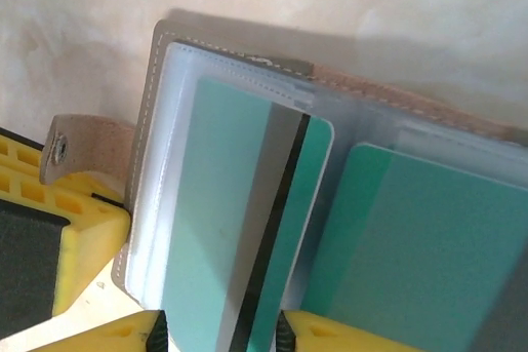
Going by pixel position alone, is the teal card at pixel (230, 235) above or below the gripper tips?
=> above
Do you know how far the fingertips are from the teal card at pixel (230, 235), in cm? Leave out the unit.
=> 2.6
